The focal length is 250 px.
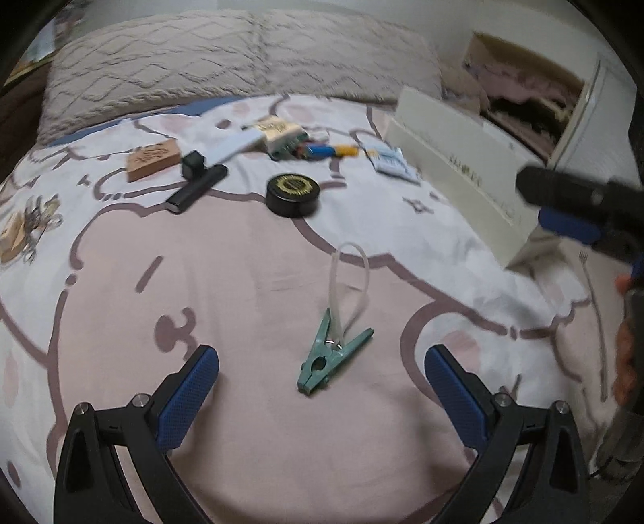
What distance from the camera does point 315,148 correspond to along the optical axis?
27.2 centimetres

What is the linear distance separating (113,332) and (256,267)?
0.112 meters

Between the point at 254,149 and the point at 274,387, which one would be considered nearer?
the point at 274,387

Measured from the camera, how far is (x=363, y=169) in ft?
0.911

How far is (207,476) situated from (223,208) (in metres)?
0.203

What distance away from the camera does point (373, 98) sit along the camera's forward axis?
583 mm

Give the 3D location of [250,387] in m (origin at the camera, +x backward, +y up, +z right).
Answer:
(-0.120, -0.059, -0.037)

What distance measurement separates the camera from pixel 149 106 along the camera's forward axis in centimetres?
37.4

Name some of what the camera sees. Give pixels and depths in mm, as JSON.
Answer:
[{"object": "green plastic clothespin", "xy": [330, 355], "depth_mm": 130}]

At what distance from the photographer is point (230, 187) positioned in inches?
8.87

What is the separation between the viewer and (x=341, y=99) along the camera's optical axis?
21.94 inches

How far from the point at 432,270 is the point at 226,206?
0.189m

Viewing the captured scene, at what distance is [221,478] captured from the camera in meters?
0.085

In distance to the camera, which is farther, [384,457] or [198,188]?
[198,188]

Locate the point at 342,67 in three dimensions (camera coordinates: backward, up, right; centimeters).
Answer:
(-52.2, 60.7, 6.7)

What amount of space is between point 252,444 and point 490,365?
0.172m

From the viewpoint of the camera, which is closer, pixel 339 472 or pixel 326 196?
pixel 339 472

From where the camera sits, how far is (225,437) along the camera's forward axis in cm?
9.9
